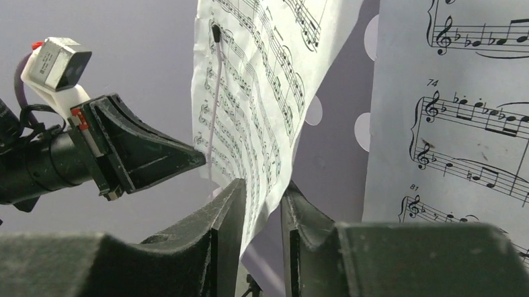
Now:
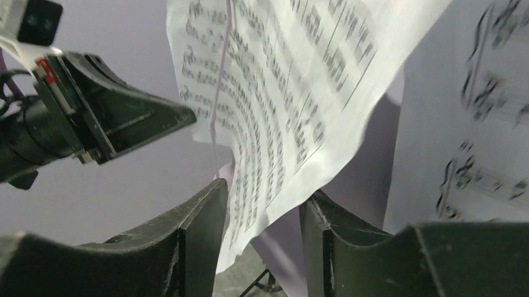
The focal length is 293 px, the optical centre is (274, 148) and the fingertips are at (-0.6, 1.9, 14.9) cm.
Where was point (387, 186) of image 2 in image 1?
[361, 213]
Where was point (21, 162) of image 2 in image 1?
[35, 188]
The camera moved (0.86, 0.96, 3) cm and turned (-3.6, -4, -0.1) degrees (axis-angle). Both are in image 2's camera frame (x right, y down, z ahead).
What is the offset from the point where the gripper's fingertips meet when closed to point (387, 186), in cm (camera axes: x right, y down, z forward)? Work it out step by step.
In image 1: (361, 213)
Lens distortion: small
Corrected for the turn = (361, 213) rotated by (3.6, 4, 0.1) degrees = (382, 195)
Shift in y = 195 - 186 = 9 px, too small to triangulate
Estimated depth ≈ 13.5 cm
Right of the camera = (x - centre x) × depth / focal length = (387 - 274) × 13.5 / 293 = 5.2 cm
Down from the camera = (y - centre y) × depth / focal length = (186 - 148) × 13.5 / 293 = 1.8 cm
Offset = (right, down, depth) - fingertips = (5.2, 1.8, 13.5) - (-0.6, 1.9, 14.9) = (5.8, -0.1, -1.4) cm
Would the fingertips close on that exact spot? no
